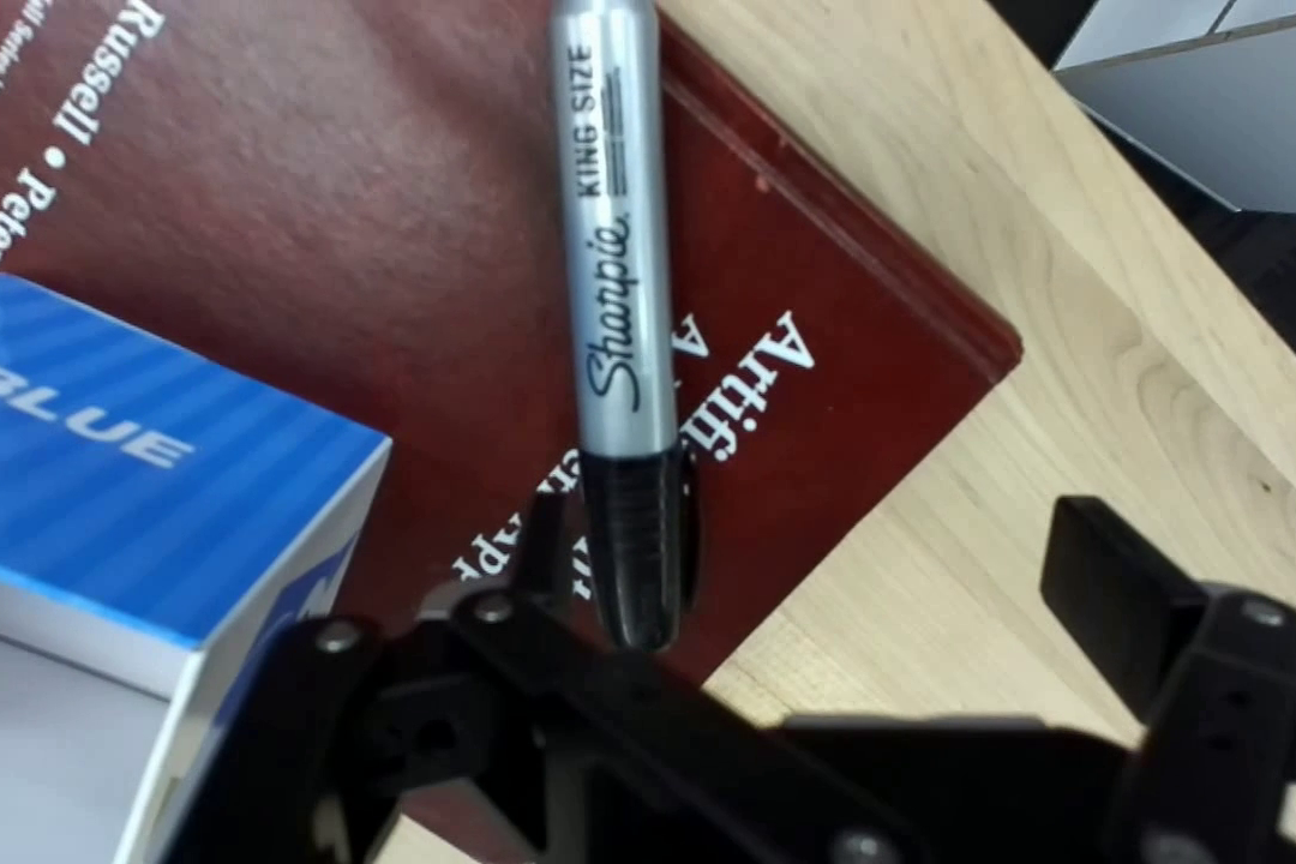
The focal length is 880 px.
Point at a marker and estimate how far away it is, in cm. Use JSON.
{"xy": [649, 526], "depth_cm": 18.8}
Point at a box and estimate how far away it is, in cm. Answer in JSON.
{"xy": [121, 496], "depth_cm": 13.8}
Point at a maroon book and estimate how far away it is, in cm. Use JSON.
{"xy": [261, 169], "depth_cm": 18.6}
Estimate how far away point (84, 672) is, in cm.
21.8
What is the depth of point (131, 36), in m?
0.18
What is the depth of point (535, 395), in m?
0.20
